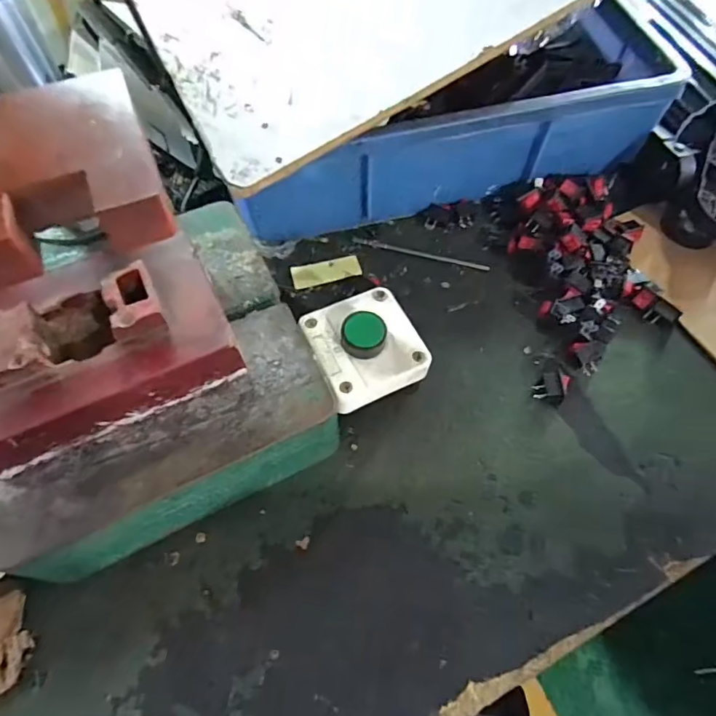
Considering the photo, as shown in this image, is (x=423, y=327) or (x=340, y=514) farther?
(x=423, y=327)

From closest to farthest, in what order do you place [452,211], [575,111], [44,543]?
1. [44,543]
2. [575,111]
3. [452,211]

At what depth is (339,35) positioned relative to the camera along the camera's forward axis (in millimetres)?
287

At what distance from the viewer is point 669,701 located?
36.08 inches

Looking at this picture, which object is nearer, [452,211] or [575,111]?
[575,111]

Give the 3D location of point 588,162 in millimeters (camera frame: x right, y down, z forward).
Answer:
(204, -173, 432)

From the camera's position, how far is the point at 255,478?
303 millimetres

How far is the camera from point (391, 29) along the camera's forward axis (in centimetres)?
28.8

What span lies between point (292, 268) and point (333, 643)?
275 millimetres

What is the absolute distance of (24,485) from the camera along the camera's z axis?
25.9 cm

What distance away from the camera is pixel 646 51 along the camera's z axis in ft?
1.29

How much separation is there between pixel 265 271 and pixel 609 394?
0.26 m

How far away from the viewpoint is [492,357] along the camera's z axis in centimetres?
37.2

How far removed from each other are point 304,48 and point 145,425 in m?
0.24

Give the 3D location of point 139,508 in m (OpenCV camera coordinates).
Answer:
(-0.115, 0.079, 0.257)

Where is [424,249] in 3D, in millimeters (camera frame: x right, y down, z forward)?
(58, -94, 422)

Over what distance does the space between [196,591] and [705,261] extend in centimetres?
45.9

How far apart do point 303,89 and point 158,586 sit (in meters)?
0.31

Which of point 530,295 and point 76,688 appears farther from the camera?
point 530,295

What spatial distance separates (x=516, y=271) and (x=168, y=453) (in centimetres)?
29.9

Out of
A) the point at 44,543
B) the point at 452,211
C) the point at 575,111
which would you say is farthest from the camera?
the point at 452,211

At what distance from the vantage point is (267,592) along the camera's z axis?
296 mm

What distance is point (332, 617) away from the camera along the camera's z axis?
290 millimetres
